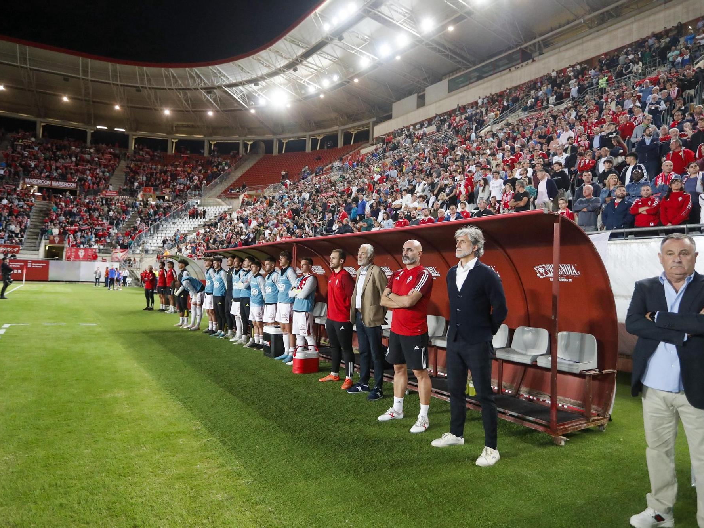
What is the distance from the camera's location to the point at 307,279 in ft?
26.7

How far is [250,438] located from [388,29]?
29280 millimetres

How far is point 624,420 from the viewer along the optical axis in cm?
552

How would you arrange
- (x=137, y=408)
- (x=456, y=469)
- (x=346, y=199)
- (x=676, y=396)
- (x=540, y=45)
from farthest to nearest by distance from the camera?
1. (x=540, y=45)
2. (x=346, y=199)
3. (x=137, y=408)
4. (x=456, y=469)
5. (x=676, y=396)

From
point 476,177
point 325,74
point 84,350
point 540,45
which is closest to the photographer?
point 84,350

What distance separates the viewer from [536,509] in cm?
329

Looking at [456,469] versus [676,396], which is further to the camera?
[456,469]

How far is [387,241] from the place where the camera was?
7818 millimetres

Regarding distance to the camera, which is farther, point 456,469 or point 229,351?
point 229,351

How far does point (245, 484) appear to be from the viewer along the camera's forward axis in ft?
11.8

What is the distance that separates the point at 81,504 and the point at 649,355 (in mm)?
4158

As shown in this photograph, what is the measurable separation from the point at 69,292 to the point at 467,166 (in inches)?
867

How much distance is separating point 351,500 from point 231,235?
25592 millimetres

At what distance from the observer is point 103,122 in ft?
159

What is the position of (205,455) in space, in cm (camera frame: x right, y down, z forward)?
(-135, 177, 415)

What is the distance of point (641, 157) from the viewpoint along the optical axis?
32.2 feet

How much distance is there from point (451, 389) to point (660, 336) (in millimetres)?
1931

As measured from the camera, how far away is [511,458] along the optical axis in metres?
4.27

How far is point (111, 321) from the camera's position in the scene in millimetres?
13851

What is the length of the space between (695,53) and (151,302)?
2185 centimetres

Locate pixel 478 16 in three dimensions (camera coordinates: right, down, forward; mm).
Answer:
(7129, -13960, 25498)

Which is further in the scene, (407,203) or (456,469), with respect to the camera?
(407,203)

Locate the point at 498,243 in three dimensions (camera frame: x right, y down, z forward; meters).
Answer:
(1.96, -0.27, 6.04)
